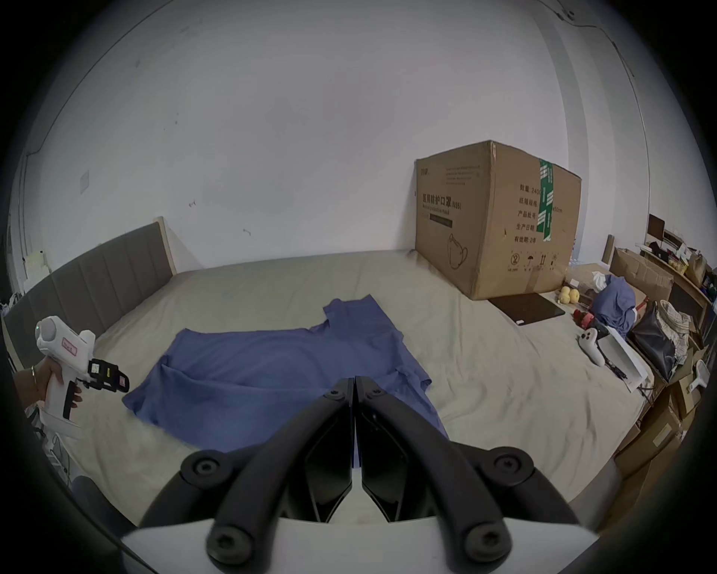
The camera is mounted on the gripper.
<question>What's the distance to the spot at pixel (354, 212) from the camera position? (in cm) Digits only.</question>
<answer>105.4</answer>
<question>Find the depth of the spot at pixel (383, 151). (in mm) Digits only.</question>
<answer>927</answer>
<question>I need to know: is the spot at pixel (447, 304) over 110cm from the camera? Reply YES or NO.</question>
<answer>NO.</answer>
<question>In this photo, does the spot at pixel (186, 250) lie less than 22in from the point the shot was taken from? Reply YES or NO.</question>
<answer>NO.</answer>
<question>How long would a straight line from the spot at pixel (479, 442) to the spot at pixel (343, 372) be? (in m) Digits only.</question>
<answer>0.278</answer>
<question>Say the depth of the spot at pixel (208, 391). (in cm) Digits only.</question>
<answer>32.5</answer>
